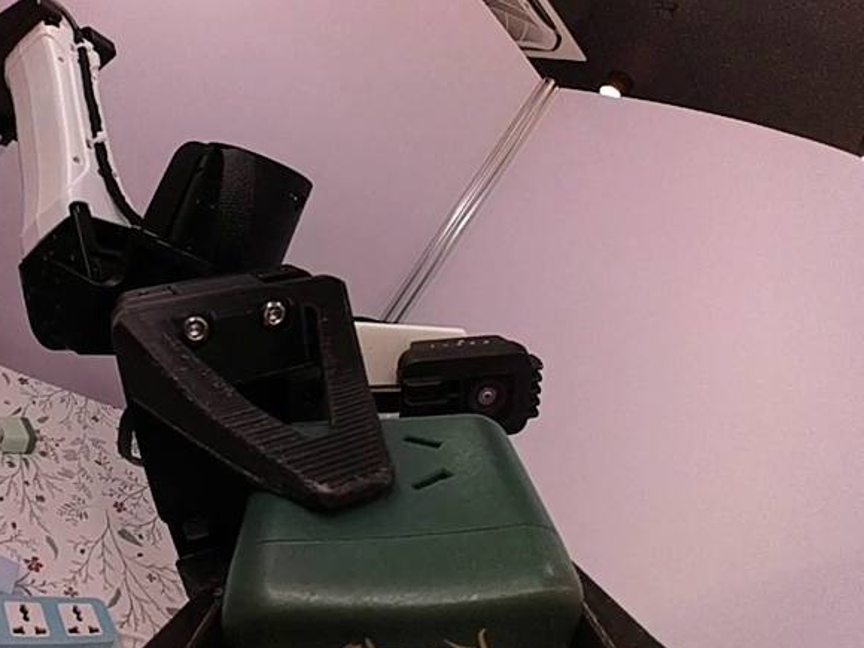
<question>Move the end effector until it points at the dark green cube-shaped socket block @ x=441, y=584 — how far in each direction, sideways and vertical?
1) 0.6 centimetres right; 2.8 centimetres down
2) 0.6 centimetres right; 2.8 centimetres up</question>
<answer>2) 0.6 centimetres right; 2.8 centimetres up</answer>
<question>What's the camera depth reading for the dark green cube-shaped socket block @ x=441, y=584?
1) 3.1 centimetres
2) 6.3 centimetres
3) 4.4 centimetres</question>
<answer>2) 6.3 centimetres</answer>
